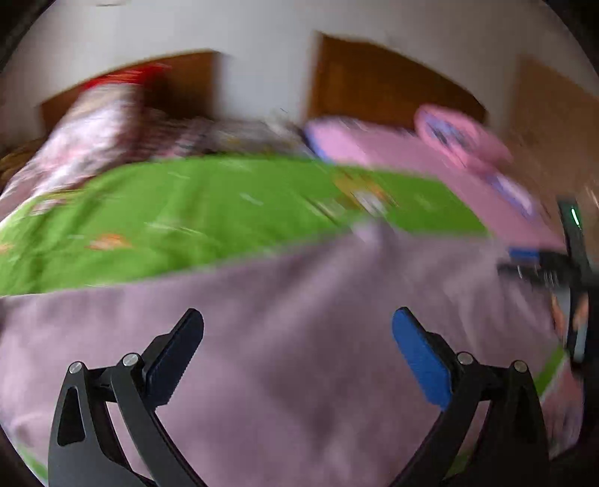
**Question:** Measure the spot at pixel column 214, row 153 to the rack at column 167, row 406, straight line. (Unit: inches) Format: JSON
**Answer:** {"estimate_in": null}

**Question:** Can you tell how far the green sheet at column 209, row 202 is from the camera? (Unit: inches) Format: JSON
**Answer:** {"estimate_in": 12.2}

**Question:** The spot at pixel column 254, row 137 is how far from the camera? (Unit: inches) Format: JSON
**Answer:** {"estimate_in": 42.9}

**Question:** Depth to the spot at pixel column 390, row 432, please. (Unit: inches) Format: JSON
**Answer:** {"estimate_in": 5.2}

